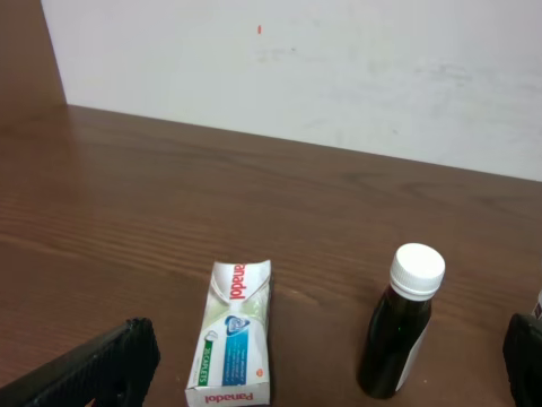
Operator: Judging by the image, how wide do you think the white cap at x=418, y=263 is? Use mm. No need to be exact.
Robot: 28 millimetres.
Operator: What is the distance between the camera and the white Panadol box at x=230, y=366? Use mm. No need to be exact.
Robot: 233 millimetres.
